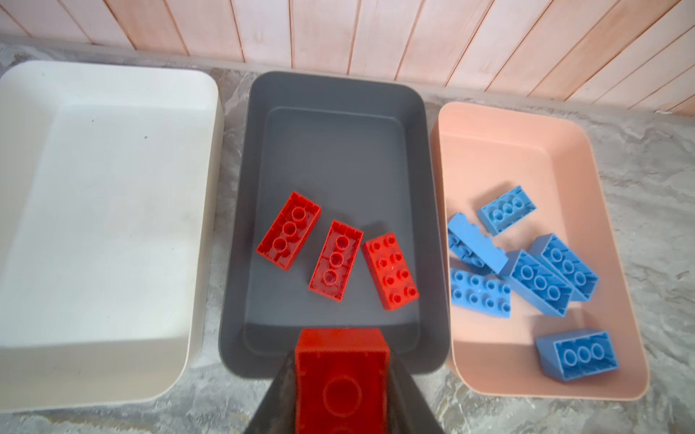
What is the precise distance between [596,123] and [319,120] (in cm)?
39.9

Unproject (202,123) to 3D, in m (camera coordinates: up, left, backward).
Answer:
(0.105, 0.154, -0.271)

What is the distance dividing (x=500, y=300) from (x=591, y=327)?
115mm

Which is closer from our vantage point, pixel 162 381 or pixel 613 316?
pixel 162 381

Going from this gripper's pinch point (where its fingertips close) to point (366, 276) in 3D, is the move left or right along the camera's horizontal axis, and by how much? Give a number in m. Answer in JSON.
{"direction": "right", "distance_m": 0.027}

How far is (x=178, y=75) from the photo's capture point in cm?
24.2

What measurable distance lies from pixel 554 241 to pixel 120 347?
16.84 inches

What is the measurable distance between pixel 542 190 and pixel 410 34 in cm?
24.4

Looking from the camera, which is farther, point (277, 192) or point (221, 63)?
point (221, 63)

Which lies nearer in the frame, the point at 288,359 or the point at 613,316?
the point at 288,359

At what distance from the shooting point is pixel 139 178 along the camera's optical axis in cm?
24.7

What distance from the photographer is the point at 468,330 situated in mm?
246

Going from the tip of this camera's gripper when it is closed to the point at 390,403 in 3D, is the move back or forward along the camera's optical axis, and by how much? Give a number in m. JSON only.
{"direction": "back", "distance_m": 0.018}

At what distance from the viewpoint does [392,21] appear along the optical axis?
288 mm

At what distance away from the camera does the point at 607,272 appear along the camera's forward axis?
25.0 centimetres

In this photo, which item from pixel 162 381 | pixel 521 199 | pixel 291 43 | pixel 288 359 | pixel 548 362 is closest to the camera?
pixel 288 359

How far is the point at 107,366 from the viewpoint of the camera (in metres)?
0.20

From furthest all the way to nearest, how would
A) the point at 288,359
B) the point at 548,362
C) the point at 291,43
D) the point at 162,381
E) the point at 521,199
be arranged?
the point at 291,43
the point at 521,199
the point at 548,362
the point at 162,381
the point at 288,359

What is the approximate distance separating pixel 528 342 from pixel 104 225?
43.2cm

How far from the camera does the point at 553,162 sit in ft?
1.04

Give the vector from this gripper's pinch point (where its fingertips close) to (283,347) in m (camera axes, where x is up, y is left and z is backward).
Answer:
(-0.053, 0.050, -0.127)

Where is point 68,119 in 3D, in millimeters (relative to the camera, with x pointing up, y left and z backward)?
(103, 285, -255)

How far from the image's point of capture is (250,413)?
0.678 feet

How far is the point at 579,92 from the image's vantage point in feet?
1.23

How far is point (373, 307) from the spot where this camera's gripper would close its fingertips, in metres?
0.15

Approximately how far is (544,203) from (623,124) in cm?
20.6

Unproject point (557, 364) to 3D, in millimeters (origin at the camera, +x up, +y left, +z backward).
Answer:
(-122, -201, -225)
